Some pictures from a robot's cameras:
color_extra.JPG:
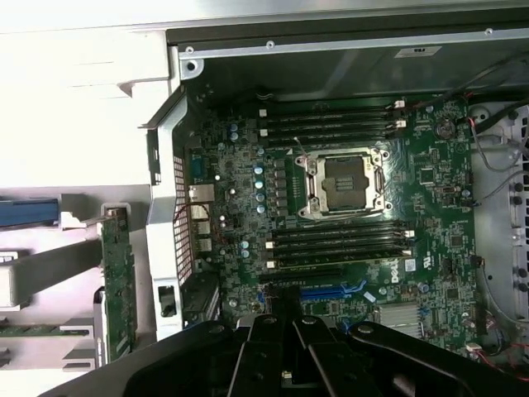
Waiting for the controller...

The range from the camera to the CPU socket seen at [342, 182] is 0.348 m.
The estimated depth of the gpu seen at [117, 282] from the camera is 0.308 m.
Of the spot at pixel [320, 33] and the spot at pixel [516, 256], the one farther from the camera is the spot at pixel [516, 256].
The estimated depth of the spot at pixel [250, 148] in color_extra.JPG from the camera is 0.347 m.
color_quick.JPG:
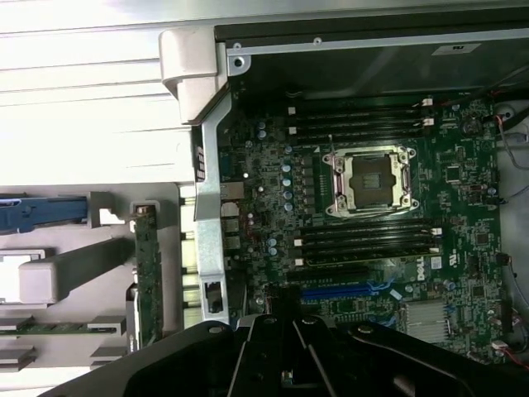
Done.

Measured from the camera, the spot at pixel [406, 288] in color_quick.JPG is 0.355 m away.
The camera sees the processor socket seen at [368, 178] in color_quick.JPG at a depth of 0.348 m.
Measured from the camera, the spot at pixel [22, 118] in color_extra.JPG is 0.365 m away.
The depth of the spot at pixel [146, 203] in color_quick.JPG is 0.323 m.
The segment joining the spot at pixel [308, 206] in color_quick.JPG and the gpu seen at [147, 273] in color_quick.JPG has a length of 0.175 m.
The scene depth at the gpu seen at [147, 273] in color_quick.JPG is 0.307 m.
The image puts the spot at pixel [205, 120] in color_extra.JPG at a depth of 0.345 m.
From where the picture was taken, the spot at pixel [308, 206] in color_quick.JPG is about 0.350 m away.
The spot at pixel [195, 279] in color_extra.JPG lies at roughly 0.316 m from the camera.
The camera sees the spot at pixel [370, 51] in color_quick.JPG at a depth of 0.219 m.
